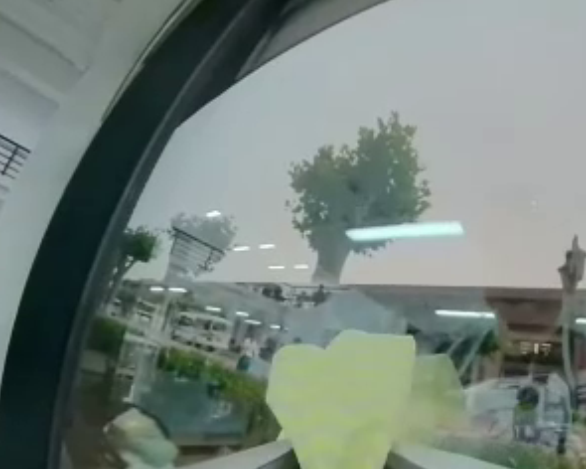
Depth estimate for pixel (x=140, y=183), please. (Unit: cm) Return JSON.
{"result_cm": 73.2}
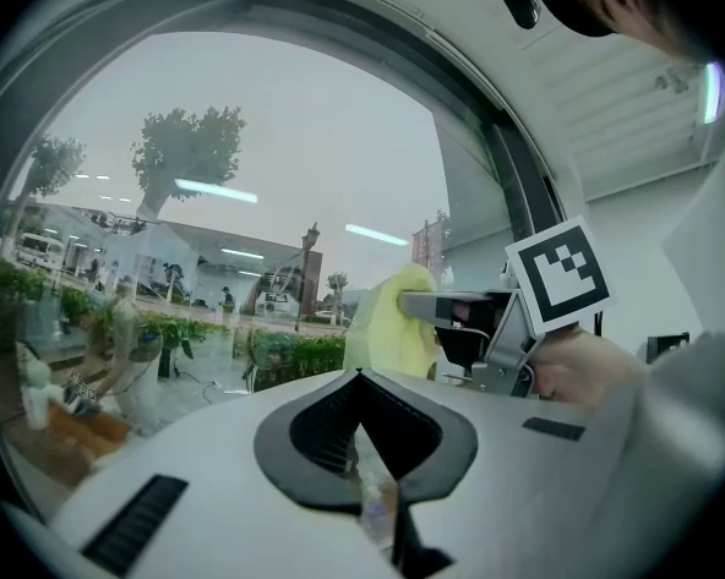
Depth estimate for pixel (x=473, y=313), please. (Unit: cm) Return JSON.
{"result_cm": 15.2}
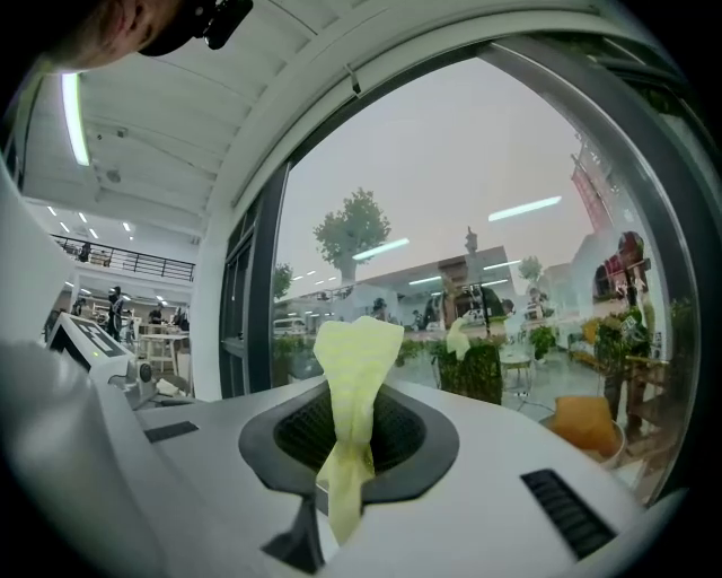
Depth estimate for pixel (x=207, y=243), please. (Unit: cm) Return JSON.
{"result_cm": 142.8}
